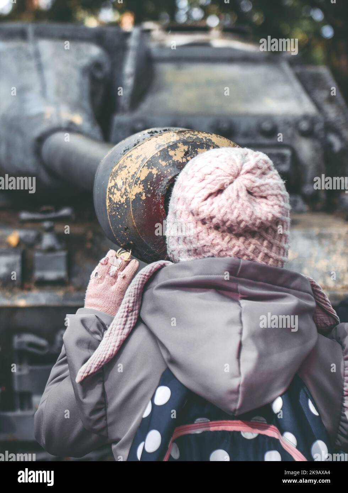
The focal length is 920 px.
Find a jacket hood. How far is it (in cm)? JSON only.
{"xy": [231, 328], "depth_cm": 128.2}
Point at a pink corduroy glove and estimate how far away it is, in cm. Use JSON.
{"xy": [109, 283], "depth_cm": 148.6}
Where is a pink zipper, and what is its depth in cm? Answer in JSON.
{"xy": [237, 427], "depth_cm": 132.6}
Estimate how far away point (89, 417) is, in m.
1.367
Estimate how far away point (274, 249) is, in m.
1.343
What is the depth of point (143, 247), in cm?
160.6
